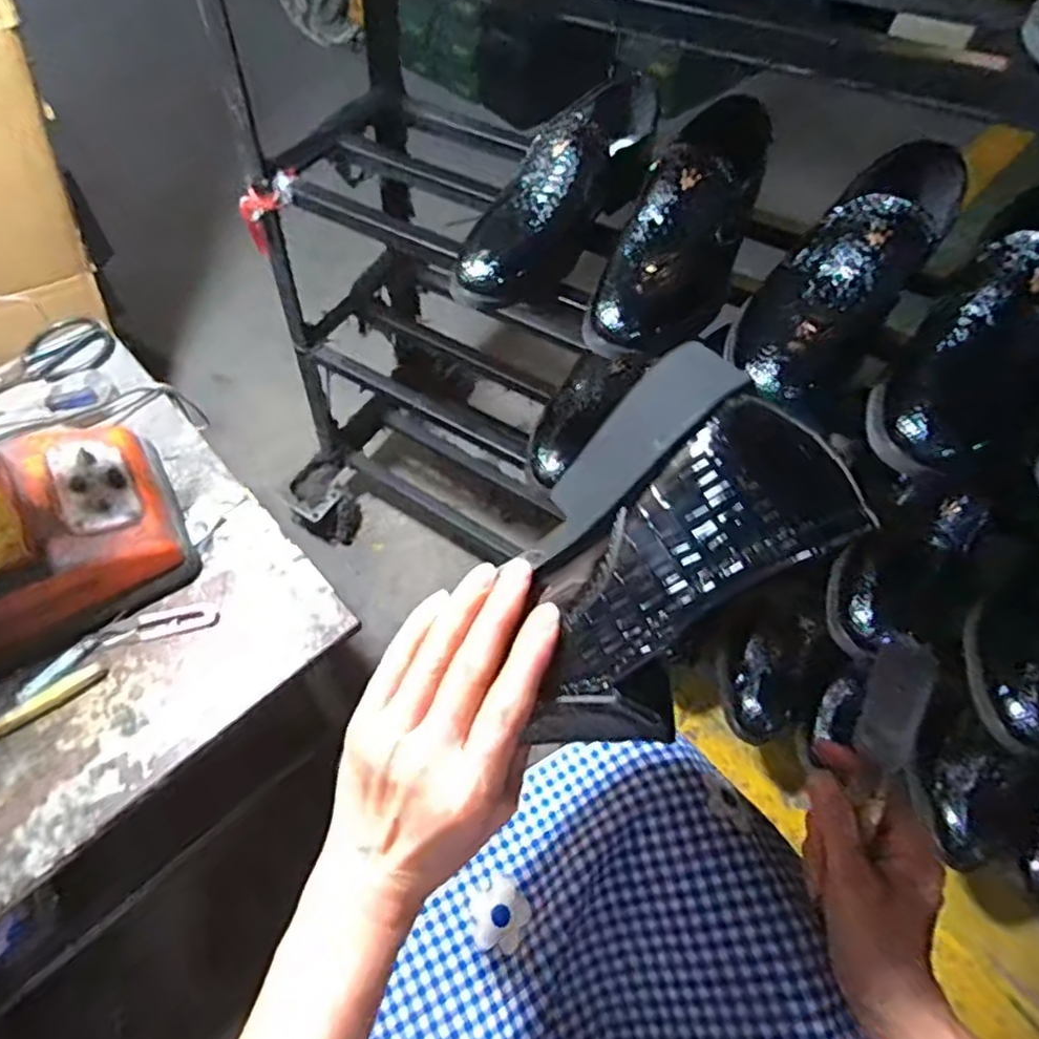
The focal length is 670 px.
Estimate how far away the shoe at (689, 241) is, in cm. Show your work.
Edges: (746, 95), (633, 356)
Physical size parallel to the image plane ≈ 23.2 cm
Size in pixels = √((746 - 633)² + (356 - 95)²) = 284 px
Distance from the camera = focal length × physical size / size in pixels = 670 × 23.2 / 284 = 54.7 cm
